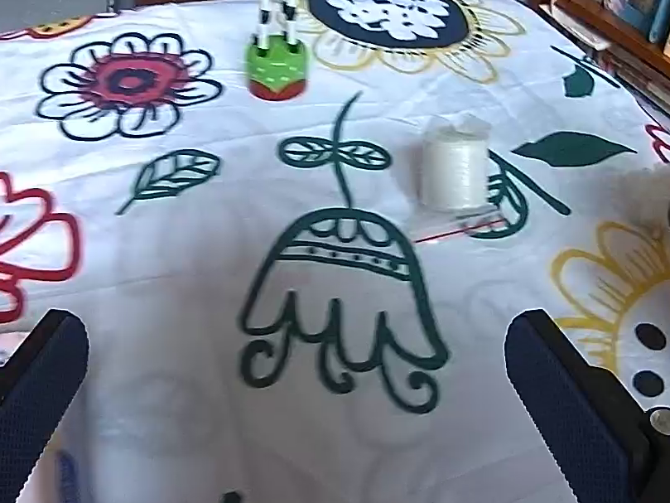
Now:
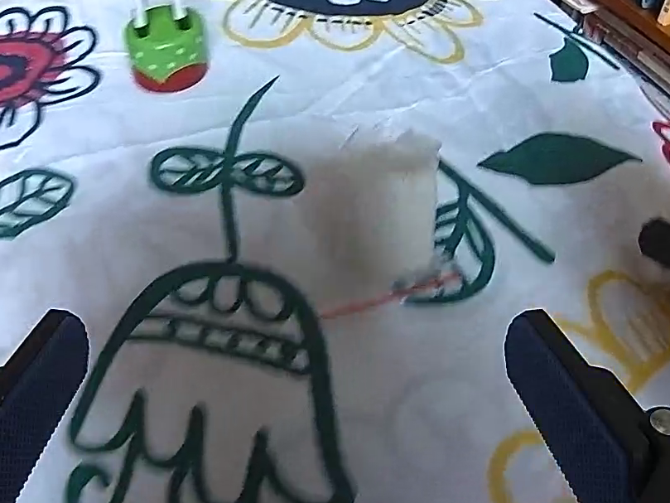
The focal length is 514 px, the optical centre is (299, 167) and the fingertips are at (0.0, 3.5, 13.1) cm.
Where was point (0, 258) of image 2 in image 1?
[167, 209]
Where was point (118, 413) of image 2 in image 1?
[276, 306]
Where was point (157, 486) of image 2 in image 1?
[310, 354]
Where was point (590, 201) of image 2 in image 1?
[596, 177]
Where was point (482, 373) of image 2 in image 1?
[523, 280]
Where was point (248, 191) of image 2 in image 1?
[352, 165]
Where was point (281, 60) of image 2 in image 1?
[362, 79]
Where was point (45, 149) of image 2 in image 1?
[188, 137]
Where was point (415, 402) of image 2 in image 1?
[481, 296]
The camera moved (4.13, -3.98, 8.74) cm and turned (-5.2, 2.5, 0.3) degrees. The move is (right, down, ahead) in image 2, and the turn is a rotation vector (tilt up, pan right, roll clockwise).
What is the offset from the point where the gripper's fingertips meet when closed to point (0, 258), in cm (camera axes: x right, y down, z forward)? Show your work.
Same point in image 1: (167, 209)
Lens distortion: too large to triangulate
Estimated depth ≈ 19.0 cm
Right of the camera ≈ -12.8 cm
Down from the camera ≈ 3.9 cm
From the fingertips = (right, down, depth) − fingertips = (-12.8, 3.9, 19.0) − (0.0, 3.5, 13.1) = (-12.8, 0.4, 5.9) cm
Between the fingers? no
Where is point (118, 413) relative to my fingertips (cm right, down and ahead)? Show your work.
Same point in image 1: (276, 306)
Lens distortion: too large to triangulate
Estimated depth ≈ 15.3 cm
Right of the camera ≈ -6.2 cm
Down from the camera ≈ 8.4 cm
From the fingertips = (right, down, depth) − fingertips = (-6.2, 8.4, 15.3) − (0.0, 3.5, 13.1) = (-6.2, 4.9, 2.2) cm
Between the fingers? no
